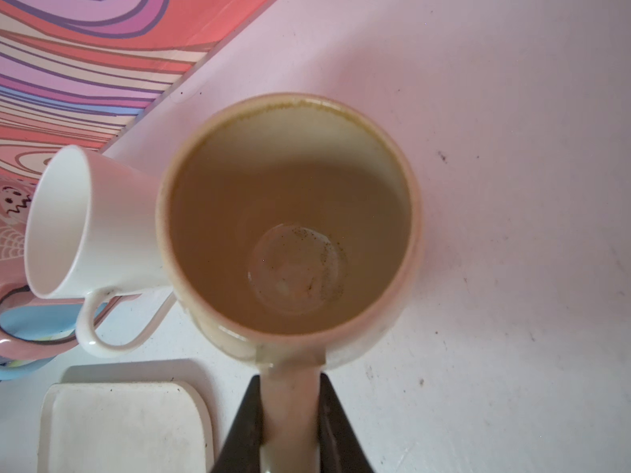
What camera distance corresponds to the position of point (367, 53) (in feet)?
0.600

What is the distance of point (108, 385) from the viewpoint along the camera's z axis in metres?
0.243

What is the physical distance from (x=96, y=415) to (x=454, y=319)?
33.5 cm

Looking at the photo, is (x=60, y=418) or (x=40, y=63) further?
(x=60, y=418)

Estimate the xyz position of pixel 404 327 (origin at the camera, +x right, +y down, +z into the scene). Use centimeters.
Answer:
(4.6, 4.6, 15.0)

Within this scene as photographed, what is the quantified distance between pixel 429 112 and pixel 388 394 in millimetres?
148

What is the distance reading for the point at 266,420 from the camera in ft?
0.225

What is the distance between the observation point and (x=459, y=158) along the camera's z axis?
0.496 feet

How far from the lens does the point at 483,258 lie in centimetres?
14.0

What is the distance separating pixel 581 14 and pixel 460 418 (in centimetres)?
18.4

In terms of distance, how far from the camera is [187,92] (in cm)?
26.4

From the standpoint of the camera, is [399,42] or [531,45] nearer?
[531,45]

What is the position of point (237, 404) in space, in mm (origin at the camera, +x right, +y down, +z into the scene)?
(-56, 111, 185)

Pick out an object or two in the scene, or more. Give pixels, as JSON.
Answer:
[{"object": "cream mug", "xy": [291, 228]}]

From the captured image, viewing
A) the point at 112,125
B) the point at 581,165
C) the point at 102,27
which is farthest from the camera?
the point at 112,125

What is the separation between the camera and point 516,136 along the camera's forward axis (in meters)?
0.142

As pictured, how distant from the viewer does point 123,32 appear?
0.247 m

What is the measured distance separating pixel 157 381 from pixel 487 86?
11.99 inches
